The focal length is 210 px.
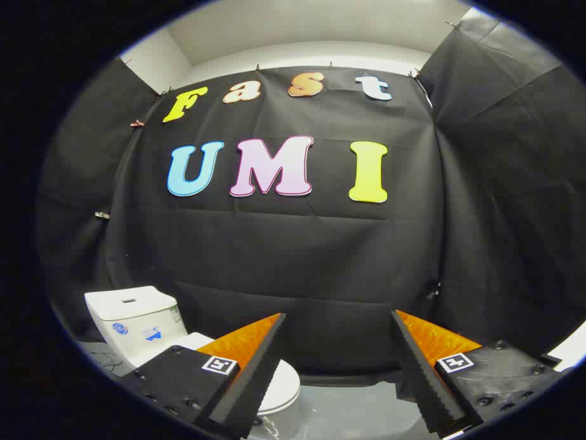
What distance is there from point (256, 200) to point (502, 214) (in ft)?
3.055

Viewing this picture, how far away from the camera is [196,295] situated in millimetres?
805

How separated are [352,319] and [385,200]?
571 millimetres

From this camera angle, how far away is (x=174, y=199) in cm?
91.4

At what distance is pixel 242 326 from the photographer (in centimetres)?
75.3

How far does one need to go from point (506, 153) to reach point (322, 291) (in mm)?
890

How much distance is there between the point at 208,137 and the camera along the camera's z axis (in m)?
0.968

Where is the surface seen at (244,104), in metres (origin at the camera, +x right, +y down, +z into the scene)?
(-0.315, -0.734, 0.990)

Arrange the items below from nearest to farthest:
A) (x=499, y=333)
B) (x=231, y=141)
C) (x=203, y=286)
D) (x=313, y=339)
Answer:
1. (x=499, y=333)
2. (x=313, y=339)
3. (x=203, y=286)
4. (x=231, y=141)

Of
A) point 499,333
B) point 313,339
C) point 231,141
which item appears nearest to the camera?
point 499,333

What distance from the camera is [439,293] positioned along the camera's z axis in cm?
65.8

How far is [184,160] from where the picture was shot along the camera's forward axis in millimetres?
958

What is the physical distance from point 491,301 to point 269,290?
82.3cm

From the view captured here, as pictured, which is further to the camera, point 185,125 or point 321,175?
point 185,125

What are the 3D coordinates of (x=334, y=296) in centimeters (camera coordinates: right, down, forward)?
(14.9, 33.4, 73.3)

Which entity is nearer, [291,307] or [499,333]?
[499,333]

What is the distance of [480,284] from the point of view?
18.40 inches

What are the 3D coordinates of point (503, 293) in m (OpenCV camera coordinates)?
(0.642, 0.270, 0.358)

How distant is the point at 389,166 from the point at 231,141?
2.497 feet

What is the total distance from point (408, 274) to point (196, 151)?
120.0cm

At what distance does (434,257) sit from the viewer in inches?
27.95

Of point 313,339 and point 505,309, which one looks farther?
point 313,339

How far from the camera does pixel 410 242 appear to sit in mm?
737
